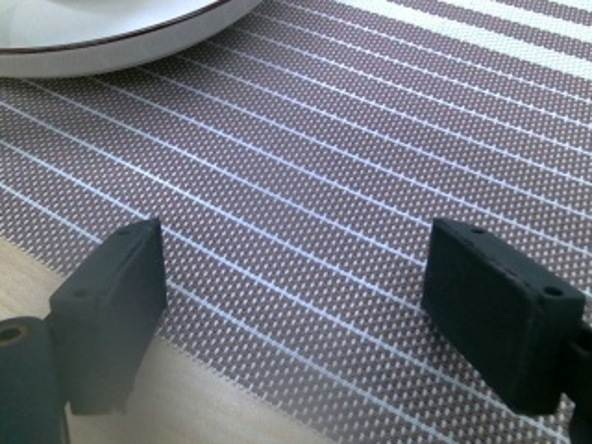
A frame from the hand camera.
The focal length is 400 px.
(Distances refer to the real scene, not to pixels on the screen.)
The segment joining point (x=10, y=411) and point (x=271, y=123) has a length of 0.112 metres.
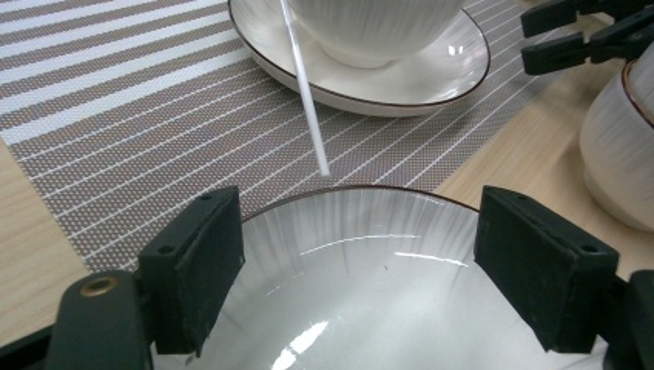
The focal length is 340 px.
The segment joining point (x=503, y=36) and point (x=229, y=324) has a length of 0.349 metres.
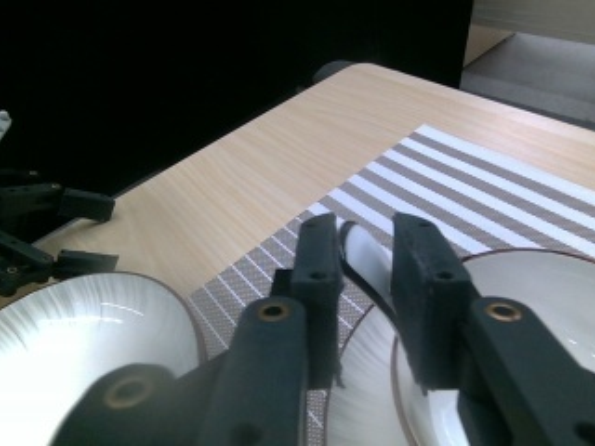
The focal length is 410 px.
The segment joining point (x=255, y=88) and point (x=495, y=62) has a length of 1.116 metres.
